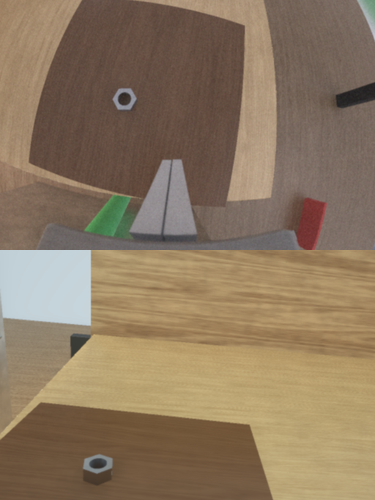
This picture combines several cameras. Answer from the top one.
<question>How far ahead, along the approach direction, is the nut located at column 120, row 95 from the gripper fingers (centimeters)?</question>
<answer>About 20.6 centimeters.</answer>
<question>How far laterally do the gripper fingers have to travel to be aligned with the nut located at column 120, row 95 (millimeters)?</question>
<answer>Just about 108 millimeters to the left.</answer>
